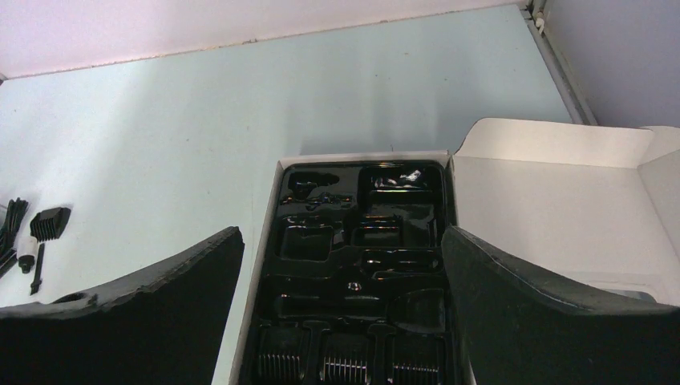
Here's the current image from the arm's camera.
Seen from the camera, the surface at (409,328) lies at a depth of 311 mm.
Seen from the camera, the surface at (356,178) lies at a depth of 402 mm.
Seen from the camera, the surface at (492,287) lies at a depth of 99 mm.
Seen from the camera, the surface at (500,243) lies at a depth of 336 mm.
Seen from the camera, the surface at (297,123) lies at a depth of 545 mm.
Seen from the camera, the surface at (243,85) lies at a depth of 619 mm.
